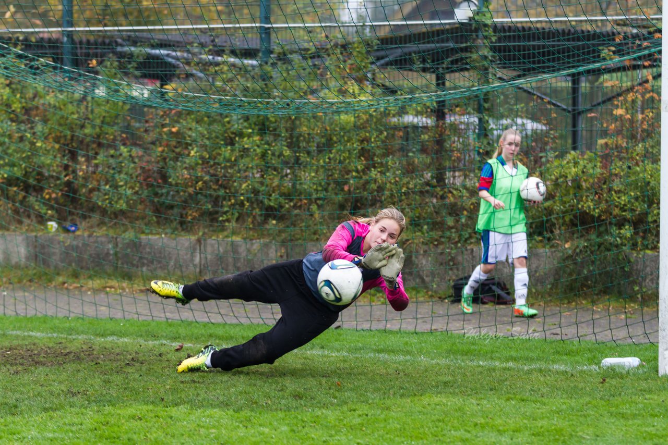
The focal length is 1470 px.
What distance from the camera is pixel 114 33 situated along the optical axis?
17078mm

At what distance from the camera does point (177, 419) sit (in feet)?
23.4

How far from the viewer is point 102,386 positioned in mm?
8477

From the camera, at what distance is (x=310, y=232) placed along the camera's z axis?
17.0 metres

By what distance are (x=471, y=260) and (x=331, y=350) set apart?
5.47 meters

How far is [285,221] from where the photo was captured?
687 inches

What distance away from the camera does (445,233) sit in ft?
53.0

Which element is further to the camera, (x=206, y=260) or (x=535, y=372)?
(x=206, y=260)

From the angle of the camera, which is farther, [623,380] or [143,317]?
[143,317]

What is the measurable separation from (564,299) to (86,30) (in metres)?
6.42

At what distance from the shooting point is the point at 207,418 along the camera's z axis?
23.5ft

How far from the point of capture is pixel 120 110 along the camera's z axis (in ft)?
61.2

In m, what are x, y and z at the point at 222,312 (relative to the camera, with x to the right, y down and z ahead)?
(-1.10, 0.89, 14.45)

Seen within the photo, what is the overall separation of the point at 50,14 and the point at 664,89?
54.6 ft

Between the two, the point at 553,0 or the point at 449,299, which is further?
the point at 553,0

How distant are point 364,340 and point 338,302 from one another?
334cm

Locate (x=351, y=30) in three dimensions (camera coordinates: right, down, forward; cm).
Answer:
(20, -222, 1694)

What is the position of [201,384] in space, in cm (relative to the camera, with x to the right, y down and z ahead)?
(-77, 94, 853)

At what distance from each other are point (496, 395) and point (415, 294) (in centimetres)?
802

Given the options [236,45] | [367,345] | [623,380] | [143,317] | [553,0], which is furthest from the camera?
[553,0]

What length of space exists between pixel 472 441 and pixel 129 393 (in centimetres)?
249

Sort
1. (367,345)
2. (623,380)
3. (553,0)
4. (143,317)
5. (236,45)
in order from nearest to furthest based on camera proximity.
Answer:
(623,380)
(367,345)
(143,317)
(236,45)
(553,0)

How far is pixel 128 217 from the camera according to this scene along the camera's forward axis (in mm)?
18578
